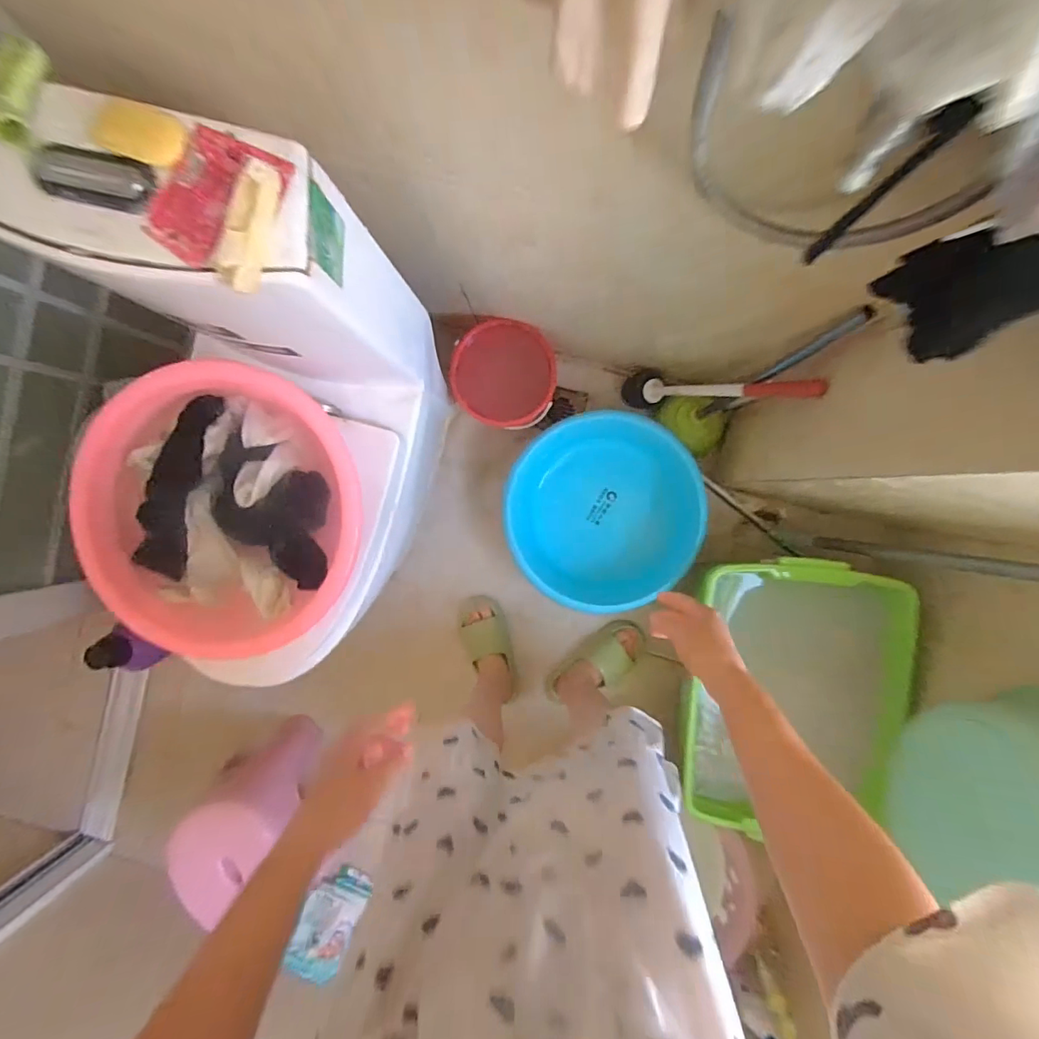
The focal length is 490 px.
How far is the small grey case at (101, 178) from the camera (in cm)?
41.0
